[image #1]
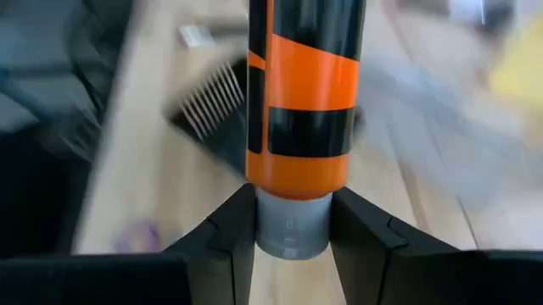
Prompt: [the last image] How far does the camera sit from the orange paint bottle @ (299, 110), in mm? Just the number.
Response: 77

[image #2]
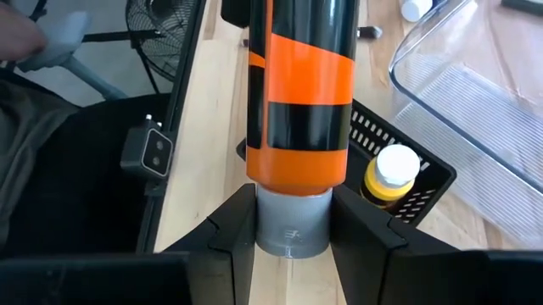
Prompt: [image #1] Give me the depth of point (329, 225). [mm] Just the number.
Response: 94

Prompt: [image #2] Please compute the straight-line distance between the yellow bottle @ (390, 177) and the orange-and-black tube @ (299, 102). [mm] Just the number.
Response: 126

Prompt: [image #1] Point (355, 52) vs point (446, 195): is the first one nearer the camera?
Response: yes

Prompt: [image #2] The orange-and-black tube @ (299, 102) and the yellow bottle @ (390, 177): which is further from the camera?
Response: yellow bottle

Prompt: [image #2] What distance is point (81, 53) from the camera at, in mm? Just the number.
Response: 1615

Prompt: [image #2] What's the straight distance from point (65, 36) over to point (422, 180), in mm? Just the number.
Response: 686

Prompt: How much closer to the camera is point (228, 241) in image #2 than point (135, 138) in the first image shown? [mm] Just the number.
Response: 251

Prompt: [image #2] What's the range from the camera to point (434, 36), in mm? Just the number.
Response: 332

